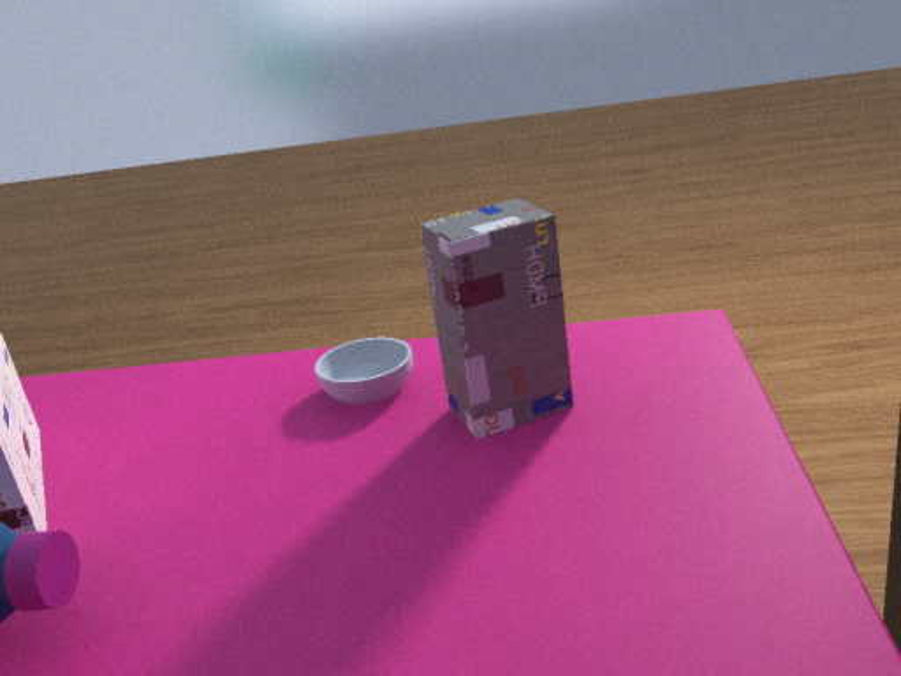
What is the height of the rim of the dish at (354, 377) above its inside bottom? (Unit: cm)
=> 1.5
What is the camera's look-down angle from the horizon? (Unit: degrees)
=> 24
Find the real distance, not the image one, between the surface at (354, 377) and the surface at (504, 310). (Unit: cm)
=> 13.4
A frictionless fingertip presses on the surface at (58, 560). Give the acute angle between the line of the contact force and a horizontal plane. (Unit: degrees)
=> 0
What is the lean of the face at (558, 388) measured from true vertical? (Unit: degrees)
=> 0
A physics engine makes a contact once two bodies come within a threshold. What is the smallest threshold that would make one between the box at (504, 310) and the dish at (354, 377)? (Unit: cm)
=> 3.3
